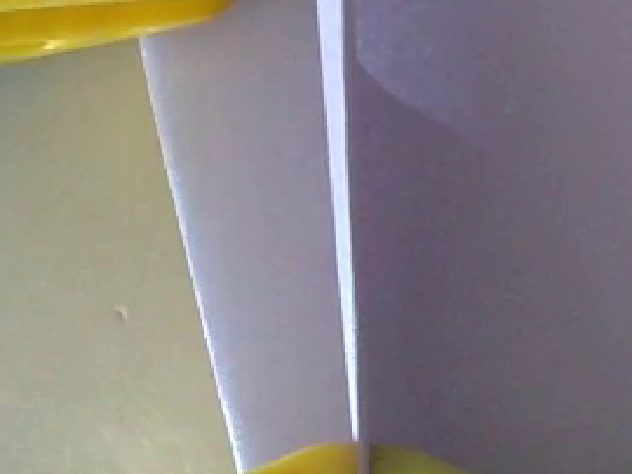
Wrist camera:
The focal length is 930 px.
<question>depth of the spot at pixel (x=459, y=369)
I need it in cm.</question>
<answer>10.7cm</answer>
<question>From where this photo was taken, how far away is the spot at pixel (x=116, y=432)? I need it in cm.</question>
<answer>12.6cm</answer>
<question>What is the distance between the spot at pixel (x=459, y=369) and the spot at pixel (x=367, y=435), measured point to point? I need it in cm.</question>
<answer>1.4cm</answer>
<question>Would you say the spot at pixel (x=386, y=355) sits under 27cm away from the camera? (Y/N)</question>
<answer>Y</answer>
